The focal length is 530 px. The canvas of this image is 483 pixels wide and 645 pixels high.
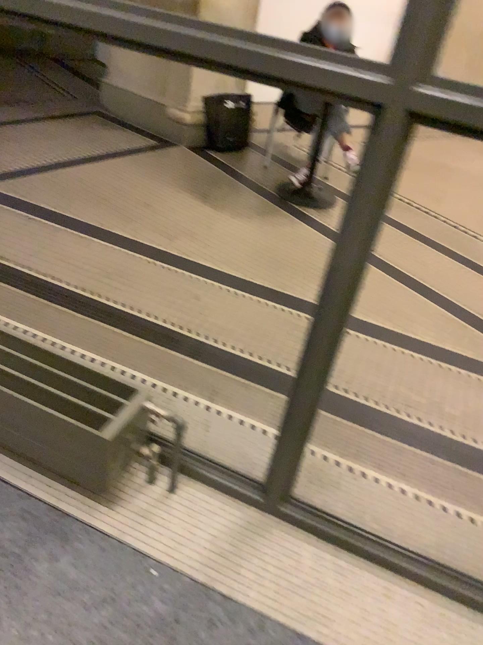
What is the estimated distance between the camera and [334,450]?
1775mm

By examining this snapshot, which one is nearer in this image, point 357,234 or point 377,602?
point 357,234

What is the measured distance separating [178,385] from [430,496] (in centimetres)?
92

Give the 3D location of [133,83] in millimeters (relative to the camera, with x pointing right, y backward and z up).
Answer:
(-849, -4219, 1837)

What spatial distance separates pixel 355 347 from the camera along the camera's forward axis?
1980 mm

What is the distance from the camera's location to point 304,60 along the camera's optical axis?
96cm

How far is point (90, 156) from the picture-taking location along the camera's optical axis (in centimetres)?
370

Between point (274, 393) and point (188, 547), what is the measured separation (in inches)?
28.4

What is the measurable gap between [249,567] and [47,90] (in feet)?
15.8

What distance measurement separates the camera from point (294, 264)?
2.80 m

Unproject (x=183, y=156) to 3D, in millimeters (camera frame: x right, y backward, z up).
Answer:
(-422, -3947, 1178)

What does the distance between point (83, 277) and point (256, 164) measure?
2.00 meters

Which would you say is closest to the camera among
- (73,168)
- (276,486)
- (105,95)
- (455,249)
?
(455,249)

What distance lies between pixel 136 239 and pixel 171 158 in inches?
51.5

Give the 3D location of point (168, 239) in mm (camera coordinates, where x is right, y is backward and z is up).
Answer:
(-385, -2846, 406)

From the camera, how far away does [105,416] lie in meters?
1.32

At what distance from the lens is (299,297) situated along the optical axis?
8.33 ft

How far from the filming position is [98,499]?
1457 mm

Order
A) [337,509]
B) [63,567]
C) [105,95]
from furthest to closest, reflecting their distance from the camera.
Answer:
[105,95] → [337,509] → [63,567]

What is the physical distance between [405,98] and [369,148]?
11 centimetres

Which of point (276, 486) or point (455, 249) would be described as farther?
point (276, 486)

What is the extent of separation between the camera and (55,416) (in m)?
1.33

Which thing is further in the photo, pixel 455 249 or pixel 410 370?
pixel 410 370
